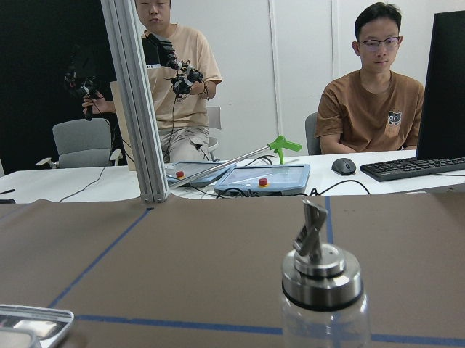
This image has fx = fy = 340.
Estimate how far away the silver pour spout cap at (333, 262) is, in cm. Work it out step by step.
Physical span ≈ 4.2 cm
Edges: (295, 250), (359, 271)
Span in pixels = √((359 - 295)² + (271 - 250)²) = 67 px
Distance = focal length × physical span / span in pixels = 340 × 4.2 / 67 = 21.3 cm
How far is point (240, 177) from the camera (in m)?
1.162
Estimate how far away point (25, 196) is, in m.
1.356
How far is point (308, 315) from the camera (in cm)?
20.4
